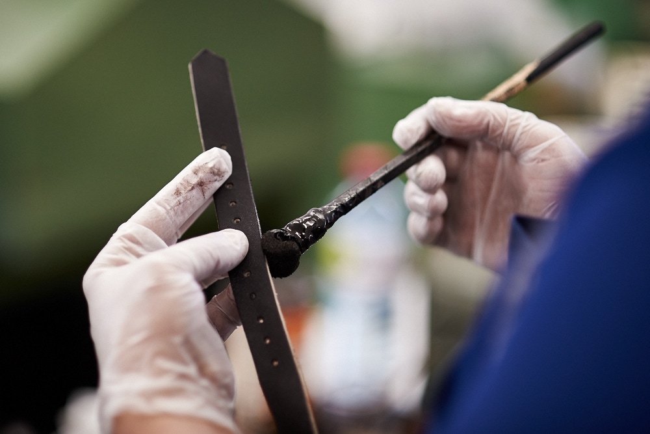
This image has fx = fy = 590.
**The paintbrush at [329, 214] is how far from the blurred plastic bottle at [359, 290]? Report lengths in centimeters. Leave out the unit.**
26.7

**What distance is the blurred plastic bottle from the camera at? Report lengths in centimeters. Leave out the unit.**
51.6

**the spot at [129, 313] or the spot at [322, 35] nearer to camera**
spot at [129, 313]

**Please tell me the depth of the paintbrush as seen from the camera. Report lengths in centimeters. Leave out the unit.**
25.9

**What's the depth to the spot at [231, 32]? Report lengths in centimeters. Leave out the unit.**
52.4

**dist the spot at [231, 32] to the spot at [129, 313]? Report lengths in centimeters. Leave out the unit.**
36.9

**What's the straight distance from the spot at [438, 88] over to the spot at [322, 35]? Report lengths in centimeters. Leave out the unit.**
13.7

